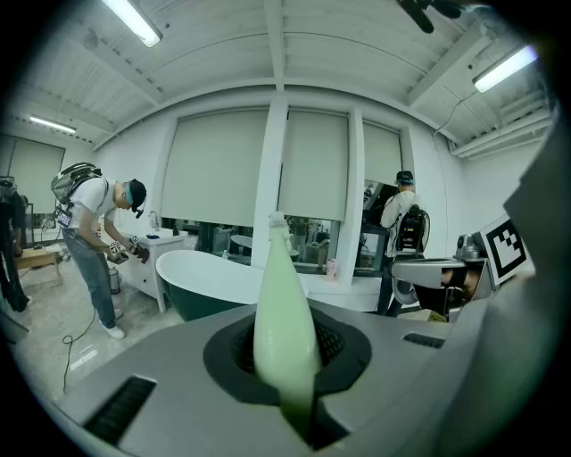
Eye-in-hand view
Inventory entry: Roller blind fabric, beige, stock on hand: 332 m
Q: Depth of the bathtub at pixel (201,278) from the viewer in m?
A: About 1.19 metres
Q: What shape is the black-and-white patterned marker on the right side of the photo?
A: The marker is square.
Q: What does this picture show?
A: A wide-angle view from a gripper shows a pale green bottle-like object up close, with a bathtub, windows with lowered blinds and people wearing backpacks in a bright white room behind it.
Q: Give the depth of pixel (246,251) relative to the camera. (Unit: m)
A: About 1.83 metres
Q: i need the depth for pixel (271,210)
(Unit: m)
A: About 1.34 metres
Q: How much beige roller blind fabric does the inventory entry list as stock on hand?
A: The entry lists 332 m of beige roller blind fabric on hand.
